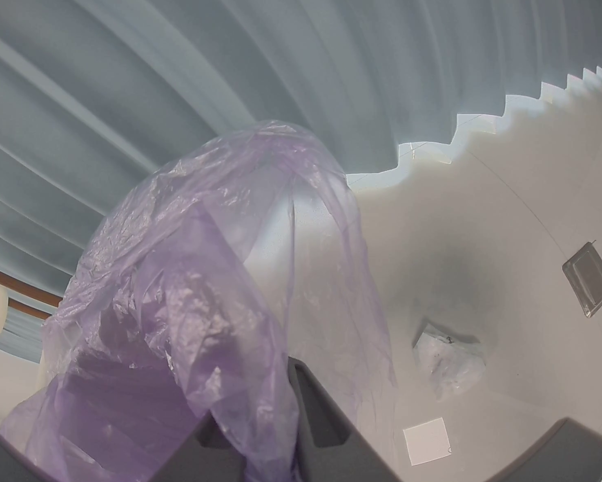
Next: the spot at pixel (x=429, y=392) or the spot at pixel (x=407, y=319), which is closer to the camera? the spot at pixel (x=429, y=392)
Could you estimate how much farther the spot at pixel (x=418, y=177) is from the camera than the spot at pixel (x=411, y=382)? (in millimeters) 183 mm
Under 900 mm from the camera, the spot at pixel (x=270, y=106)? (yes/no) yes
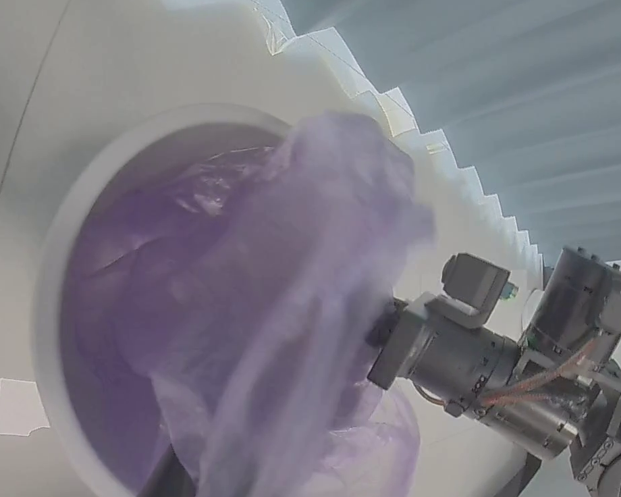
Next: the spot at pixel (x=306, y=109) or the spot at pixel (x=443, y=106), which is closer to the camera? the spot at pixel (x=306, y=109)
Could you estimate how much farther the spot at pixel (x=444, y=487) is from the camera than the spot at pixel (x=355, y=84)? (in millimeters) 167 mm
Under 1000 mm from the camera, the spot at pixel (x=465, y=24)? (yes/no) yes
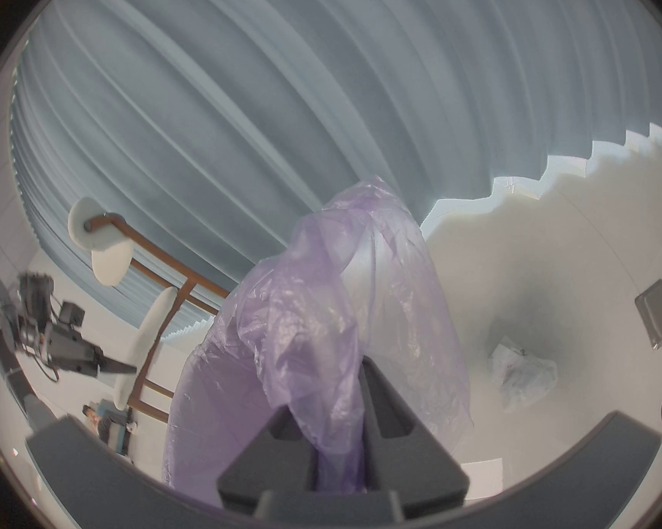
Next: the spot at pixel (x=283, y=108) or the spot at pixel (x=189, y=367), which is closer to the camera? the spot at pixel (x=189, y=367)
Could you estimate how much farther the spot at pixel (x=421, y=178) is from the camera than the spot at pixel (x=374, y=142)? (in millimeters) 106 mm
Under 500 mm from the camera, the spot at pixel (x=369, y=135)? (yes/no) yes
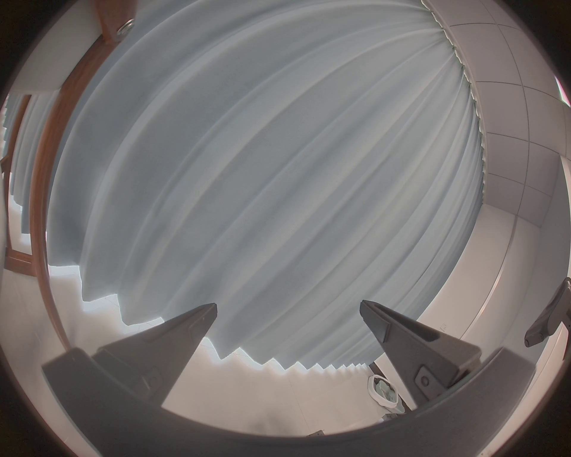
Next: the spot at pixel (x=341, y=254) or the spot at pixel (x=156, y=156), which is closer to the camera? the spot at pixel (x=156, y=156)
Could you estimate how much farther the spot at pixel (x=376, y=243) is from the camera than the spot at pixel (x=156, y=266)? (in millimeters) 224 mm
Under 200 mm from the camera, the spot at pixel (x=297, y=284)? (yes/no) no
